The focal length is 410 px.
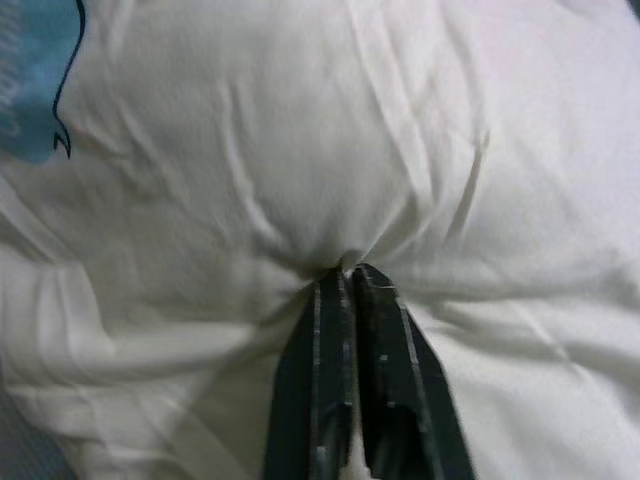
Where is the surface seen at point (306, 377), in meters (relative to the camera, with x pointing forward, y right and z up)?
(0.070, -0.003, -0.024)

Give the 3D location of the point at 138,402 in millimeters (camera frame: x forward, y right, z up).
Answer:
(112, -52, -46)

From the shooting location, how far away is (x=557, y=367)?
109 mm

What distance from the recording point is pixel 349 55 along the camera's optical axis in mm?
89

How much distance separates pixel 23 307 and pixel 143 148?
65mm

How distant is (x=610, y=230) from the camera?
0.339 feet

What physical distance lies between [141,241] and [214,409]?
1.93 inches

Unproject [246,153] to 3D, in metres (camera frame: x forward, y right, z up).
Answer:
(0.093, -0.018, 0.019)

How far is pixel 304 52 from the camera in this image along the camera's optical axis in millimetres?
89

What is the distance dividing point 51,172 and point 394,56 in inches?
3.81

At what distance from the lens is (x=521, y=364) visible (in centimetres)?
10.6

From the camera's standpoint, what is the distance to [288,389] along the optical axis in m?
0.069

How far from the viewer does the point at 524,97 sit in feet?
0.330

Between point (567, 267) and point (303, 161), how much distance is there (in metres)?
0.074

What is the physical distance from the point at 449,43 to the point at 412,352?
0.073m

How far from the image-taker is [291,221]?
98 millimetres

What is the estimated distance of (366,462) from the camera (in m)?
0.080

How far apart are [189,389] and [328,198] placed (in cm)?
6.4
